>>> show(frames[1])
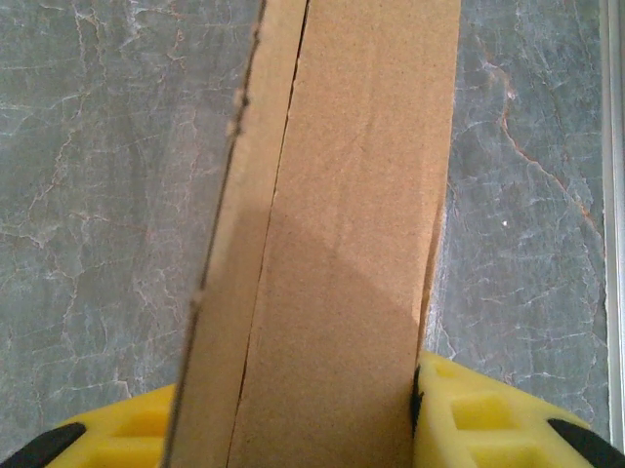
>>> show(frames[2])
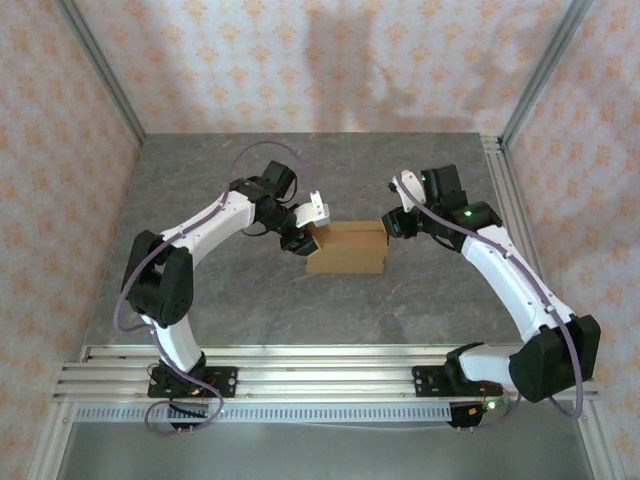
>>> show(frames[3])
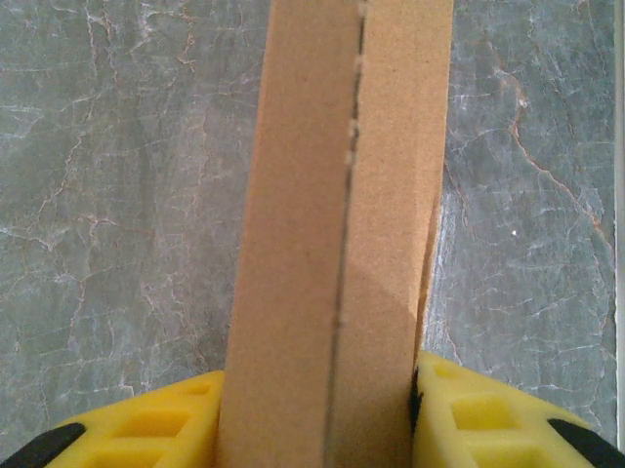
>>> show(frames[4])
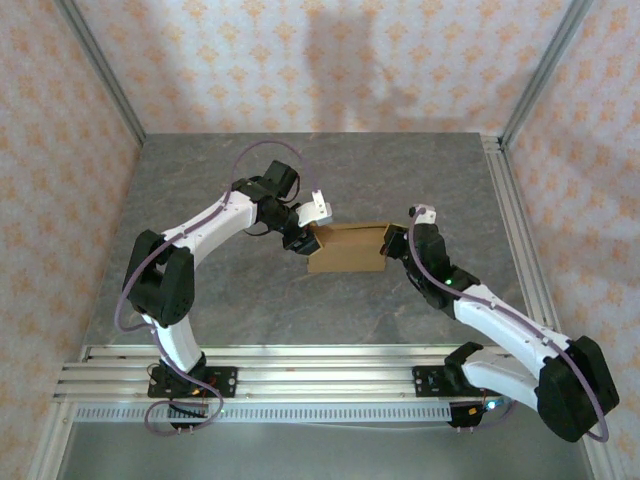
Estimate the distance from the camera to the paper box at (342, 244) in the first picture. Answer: The depth is 7.5 centimetres.
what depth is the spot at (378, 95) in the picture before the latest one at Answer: 8.4 centimetres, roughly.
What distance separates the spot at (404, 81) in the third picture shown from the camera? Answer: Maybe 8.7 centimetres.
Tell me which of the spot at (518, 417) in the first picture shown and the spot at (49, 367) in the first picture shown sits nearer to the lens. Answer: The spot at (518, 417) in the first picture shown.
